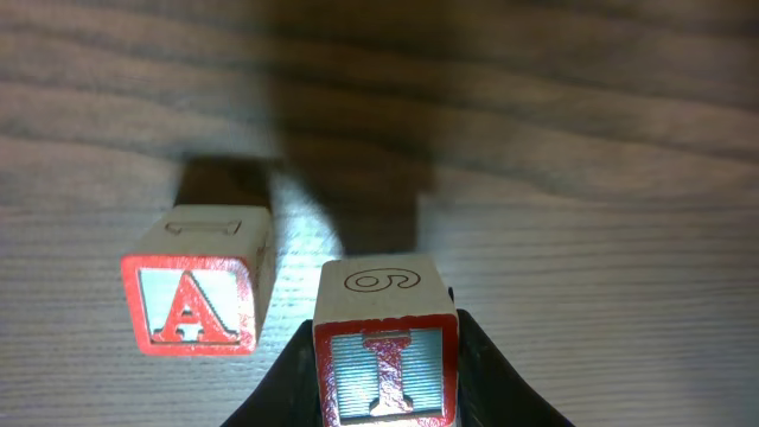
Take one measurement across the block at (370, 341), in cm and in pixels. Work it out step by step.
Real size ≈ 3.0 cm
Endpoints: (314, 341), (457, 341)
Size in pixels = 457 - 314 = 143 px
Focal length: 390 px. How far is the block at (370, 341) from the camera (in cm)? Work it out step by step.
Depth = focal length * real size / size in pixels = 390 * 3.0 / 143 = 8.2 cm
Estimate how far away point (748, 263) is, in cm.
14.0
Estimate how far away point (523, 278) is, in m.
0.134
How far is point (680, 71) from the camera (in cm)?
11.1
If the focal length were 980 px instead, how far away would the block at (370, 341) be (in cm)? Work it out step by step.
Depth = focal length * real size / size in pixels = 980 * 3.0 / 143 = 20.6 cm
